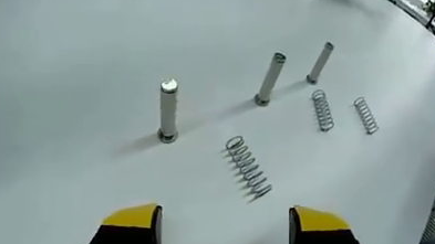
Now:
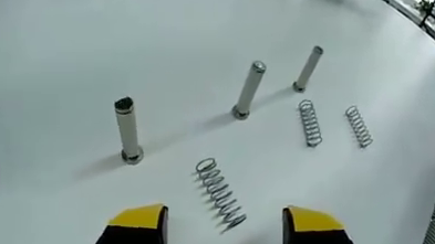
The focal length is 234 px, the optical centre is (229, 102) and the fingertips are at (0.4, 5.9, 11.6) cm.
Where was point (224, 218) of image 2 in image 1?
[251, 189]
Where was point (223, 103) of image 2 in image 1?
[243, 92]
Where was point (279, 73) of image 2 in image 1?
[294, 67]
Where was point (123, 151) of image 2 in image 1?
[160, 130]
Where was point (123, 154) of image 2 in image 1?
[160, 133]
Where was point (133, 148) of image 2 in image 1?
[170, 127]
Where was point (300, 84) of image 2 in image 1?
[313, 77]
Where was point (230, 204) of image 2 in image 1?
[257, 176]
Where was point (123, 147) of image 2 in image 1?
[160, 126]
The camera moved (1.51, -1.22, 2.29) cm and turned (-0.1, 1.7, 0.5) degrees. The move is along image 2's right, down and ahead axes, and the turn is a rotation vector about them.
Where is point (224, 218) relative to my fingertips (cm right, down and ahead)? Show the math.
In image 1: (251, 189)
Lens distortion: too large to triangulate
Depth ≈ 14.7 cm
Right of the camera ≈ -0.3 cm
Down from the camera ≈ 8.0 cm
From the fingertips = (right, down, depth) - fingertips = (-0.3, 8.0, 14.7) - (0.4, 5.9, 11.6) = (-0.7, 2.1, 3.1) cm
If I closed now, would that point be between the fingertips? no
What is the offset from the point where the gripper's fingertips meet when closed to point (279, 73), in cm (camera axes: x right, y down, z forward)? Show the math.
In image 1: (294, 67)
Lens distortion: small
With the camera's turn undone = (294, 67) rotated by (0.1, -1.7, -0.5) degrees = (286, 66)
Parallax in x = 286 - 279 = 7 px, too small to triangulate
Depth ≈ 28.5 cm
Right of the camera ≈ 6.3 cm
Down from the camera ≈ -3.6 cm
From the fingertips = (right, down, depth) - fingertips = (6.3, -3.6, 28.5) - (0.4, 5.9, 11.6) = (5.9, -9.5, 16.9) cm
If I closed now, would that point be between the fingertips? no
